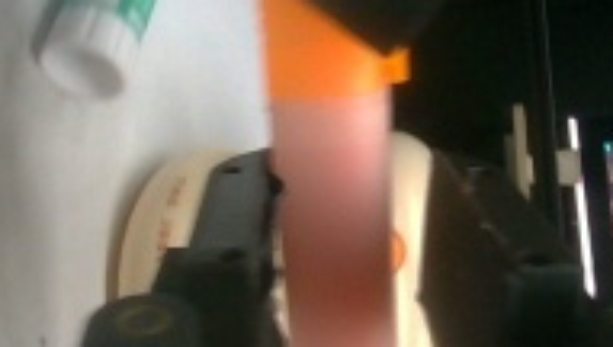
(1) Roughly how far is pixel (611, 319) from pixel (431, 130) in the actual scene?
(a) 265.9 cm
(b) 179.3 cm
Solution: (b)
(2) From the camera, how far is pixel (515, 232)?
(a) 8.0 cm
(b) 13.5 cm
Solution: (a)
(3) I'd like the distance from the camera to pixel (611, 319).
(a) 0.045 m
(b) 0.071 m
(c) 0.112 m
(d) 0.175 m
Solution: (b)
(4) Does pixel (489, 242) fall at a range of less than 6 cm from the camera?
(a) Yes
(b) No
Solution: (b)
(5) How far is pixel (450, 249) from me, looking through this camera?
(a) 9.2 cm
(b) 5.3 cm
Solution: (a)
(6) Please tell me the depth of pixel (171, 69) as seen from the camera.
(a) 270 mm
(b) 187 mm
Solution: (a)
